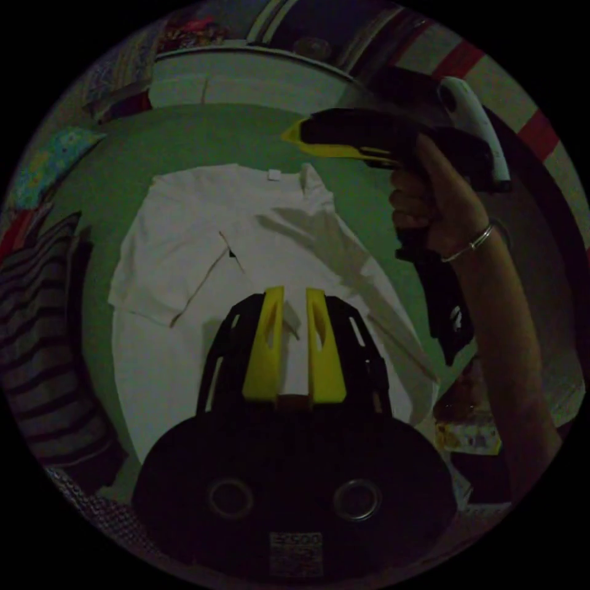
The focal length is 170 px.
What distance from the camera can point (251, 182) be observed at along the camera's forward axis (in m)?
0.382

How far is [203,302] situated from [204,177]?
34.2 centimetres

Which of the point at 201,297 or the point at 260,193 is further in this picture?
the point at 260,193

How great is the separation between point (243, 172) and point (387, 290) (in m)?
0.495

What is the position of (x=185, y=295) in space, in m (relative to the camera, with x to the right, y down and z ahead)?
(-0.184, -0.010, 0.249)

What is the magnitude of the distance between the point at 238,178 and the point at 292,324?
1.309 feet

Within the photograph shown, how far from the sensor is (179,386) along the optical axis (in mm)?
209

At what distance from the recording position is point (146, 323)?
0.703 ft

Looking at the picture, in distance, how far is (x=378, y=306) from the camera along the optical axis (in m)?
0.368

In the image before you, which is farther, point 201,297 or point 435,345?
point 435,345

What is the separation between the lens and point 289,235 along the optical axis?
358 millimetres

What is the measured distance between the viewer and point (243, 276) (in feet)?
0.970

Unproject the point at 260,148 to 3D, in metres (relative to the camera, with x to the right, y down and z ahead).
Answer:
(-0.140, -0.564, 0.481)

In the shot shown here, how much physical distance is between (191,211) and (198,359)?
0.975ft

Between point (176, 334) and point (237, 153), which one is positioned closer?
point (176, 334)

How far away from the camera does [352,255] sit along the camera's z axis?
0.393 meters

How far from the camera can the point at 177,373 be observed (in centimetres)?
21.3

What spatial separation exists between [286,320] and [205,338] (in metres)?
0.137

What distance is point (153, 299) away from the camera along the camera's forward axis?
227 mm

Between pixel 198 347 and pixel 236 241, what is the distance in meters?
0.205

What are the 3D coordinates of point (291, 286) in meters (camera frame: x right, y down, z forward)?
(-0.012, -0.028, 0.320)
